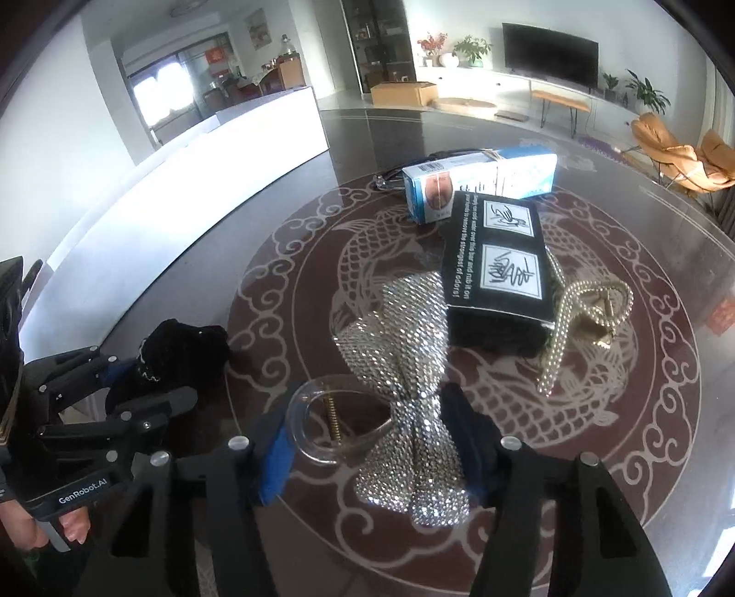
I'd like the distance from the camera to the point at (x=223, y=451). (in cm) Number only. 7
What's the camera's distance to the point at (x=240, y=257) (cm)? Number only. 23
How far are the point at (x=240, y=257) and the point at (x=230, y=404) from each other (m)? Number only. 0.14
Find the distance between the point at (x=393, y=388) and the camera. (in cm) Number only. 9
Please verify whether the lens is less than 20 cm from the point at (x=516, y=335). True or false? True.
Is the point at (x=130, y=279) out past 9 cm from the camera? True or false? True.
